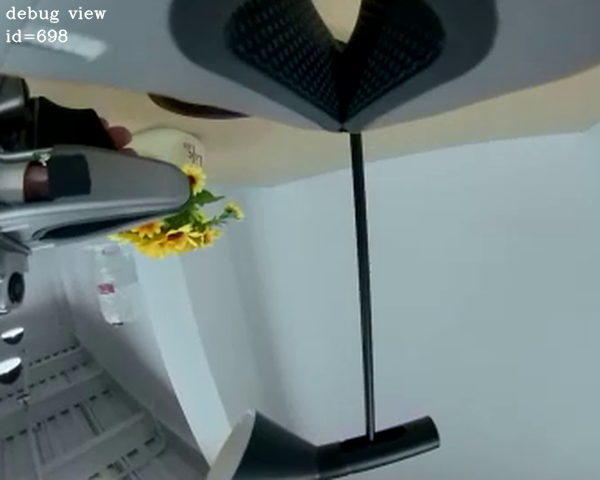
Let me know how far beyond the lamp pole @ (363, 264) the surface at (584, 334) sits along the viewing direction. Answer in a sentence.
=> From the camera, the surface at (584, 334) is more distant than the lamp pole @ (363, 264) by 0.207m.
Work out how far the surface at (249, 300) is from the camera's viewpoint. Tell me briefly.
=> The surface at (249, 300) appears at a camera distance of 1.236m.
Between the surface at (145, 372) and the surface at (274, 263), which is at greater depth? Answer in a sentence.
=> Measured from the camera, the farther of the surface at (145, 372) and the surface at (274, 263) is the surface at (145, 372).
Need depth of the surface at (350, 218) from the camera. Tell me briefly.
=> The surface at (350, 218) appears at a camera distance of 0.849m.
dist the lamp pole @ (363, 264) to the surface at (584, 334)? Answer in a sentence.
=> The estimated distance from the surface at (584, 334) to the lamp pole @ (363, 264) is 0.772m.
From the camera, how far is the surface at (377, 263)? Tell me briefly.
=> The depth at the surface at (377, 263) is 0.816m.
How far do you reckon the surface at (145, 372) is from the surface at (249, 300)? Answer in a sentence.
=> The real-world distance between the surface at (145, 372) and the surface at (249, 300) is approximately 2.421m.
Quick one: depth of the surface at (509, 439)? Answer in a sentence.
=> Looking through the camera, the surface at (509, 439) is about 0.595m away.
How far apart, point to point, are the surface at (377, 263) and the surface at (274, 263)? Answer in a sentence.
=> The surface at (274, 263) lies at a distance from the surface at (377, 263) of about 0.447m.
